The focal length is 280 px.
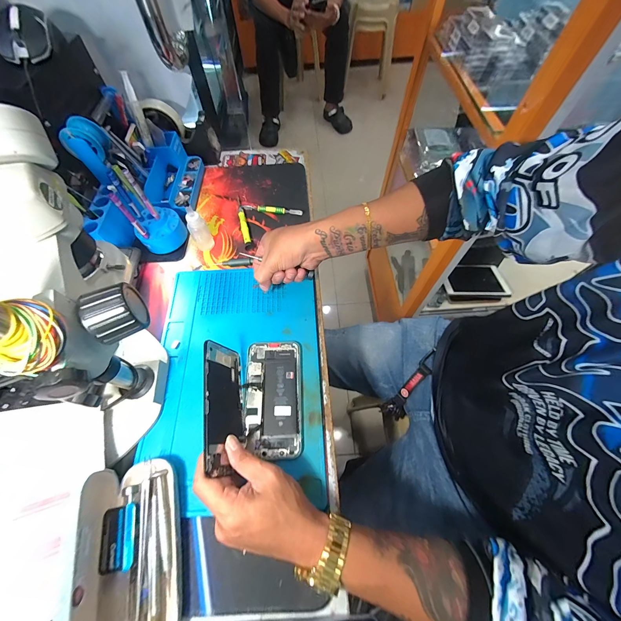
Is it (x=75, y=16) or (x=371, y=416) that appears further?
(x=371, y=416)

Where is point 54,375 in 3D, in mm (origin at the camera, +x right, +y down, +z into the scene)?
(-211, 53, 229)

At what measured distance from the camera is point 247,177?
580 millimetres

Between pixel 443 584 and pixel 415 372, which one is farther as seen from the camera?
pixel 415 372

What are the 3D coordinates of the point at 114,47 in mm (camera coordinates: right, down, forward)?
(-362, -484, 511)

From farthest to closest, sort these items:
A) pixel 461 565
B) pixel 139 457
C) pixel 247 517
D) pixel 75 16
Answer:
pixel 75 16 → pixel 139 457 → pixel 461 565 → pixel 247 517

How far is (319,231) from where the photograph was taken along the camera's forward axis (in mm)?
350

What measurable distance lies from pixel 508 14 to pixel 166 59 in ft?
2.554

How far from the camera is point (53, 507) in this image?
276mm

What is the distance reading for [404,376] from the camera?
0.545m

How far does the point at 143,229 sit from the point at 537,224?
0.520 meters

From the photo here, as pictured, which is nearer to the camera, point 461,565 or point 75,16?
point 461,565

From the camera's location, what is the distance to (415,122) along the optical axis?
792 mm

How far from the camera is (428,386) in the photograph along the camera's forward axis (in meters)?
0.505

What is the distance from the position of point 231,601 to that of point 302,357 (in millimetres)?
265

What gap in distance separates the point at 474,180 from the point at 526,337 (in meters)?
0.183

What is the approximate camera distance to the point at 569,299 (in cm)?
24.2

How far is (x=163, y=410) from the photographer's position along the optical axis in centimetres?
36.8

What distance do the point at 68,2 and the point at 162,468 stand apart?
736 mm

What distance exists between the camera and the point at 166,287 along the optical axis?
1.486ft

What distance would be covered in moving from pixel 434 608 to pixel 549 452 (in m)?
0.180

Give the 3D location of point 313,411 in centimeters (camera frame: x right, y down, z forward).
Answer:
(0.4, 13.4, 36.7)

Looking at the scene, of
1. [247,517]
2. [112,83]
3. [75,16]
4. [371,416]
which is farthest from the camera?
[371,416]
